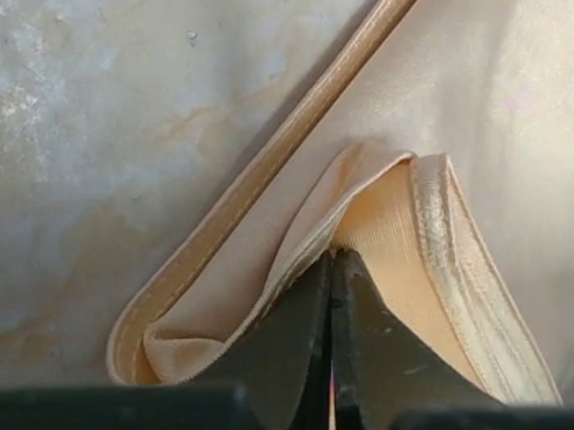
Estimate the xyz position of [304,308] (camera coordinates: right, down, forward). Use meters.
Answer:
(0.003, 0.014, 0.109)

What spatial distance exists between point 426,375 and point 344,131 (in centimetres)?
7.5

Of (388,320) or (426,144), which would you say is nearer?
(388,320)

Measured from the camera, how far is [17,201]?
0.352 feet

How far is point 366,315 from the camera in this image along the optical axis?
0.106m

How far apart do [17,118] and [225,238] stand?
45 millimetres

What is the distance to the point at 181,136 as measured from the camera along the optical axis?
125mm

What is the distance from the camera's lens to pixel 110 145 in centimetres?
11.6

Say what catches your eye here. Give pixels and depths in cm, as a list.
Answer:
- napkin (519, 78): 18.8 cm

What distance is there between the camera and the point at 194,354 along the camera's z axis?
5.06 inches

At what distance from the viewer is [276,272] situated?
0.133 meters

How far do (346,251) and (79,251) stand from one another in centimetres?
5.3

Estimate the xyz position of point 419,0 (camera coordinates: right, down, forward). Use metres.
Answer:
(0.031, -0.049, 0.158)

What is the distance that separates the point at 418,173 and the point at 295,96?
0.032 meters

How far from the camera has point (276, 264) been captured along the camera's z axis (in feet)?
0.438

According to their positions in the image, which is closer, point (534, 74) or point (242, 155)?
point (242, 155)

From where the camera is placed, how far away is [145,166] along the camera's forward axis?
12.1cm

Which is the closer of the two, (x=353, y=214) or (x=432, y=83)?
(x=353, y=214)
